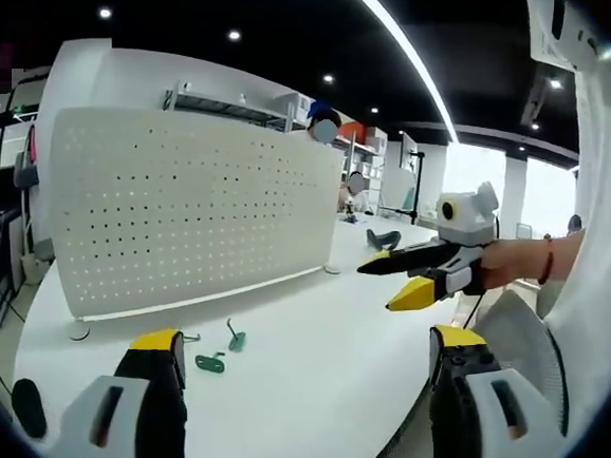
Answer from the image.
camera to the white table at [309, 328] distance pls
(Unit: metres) 0.397 m
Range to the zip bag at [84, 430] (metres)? No zip bag in view, so I can't say.
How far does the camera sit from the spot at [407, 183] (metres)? 4.773 m
